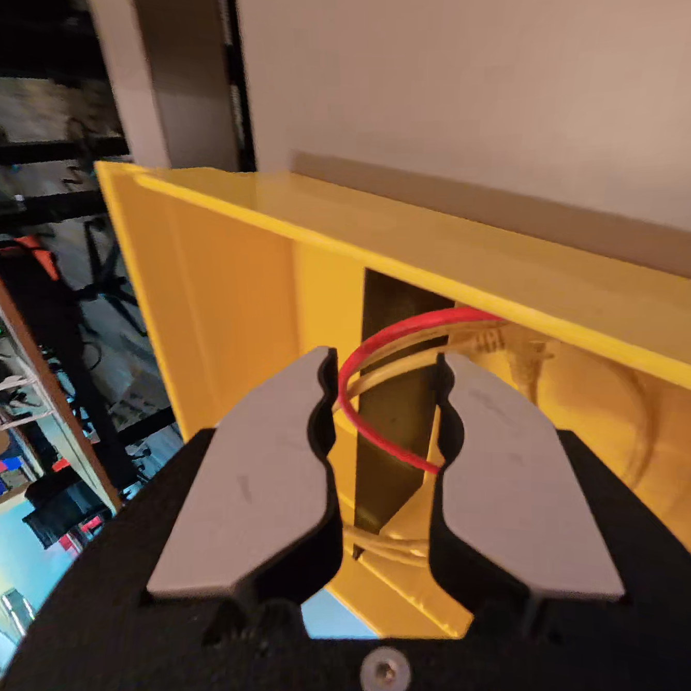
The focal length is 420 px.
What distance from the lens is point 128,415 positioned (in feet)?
7.856

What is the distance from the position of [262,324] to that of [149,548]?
24.4 centimetres

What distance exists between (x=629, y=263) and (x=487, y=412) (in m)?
0.113

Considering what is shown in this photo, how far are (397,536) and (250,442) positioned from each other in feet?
0.663

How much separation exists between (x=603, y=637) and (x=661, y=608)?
1.1cm

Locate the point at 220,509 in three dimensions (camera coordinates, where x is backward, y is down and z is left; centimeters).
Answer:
(-7.4, 3.0, 2.2)

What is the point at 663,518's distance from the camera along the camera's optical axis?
6.89 inches

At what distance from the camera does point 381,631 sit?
8.49 inches

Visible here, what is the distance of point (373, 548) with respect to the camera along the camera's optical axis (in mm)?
232

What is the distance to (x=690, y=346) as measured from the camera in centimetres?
8.1

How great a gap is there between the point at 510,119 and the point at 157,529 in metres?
0.188

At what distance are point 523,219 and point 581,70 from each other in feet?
0.175

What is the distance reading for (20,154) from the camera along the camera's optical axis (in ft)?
5.081

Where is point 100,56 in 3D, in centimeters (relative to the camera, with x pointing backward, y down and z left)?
(-55.8, -32.9, 27.8)

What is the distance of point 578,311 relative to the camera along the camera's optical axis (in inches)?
3.68

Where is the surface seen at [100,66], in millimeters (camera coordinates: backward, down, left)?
(-558, -319, 279)

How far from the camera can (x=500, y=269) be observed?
0.391 feet

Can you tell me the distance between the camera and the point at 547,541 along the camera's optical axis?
0.204 ft
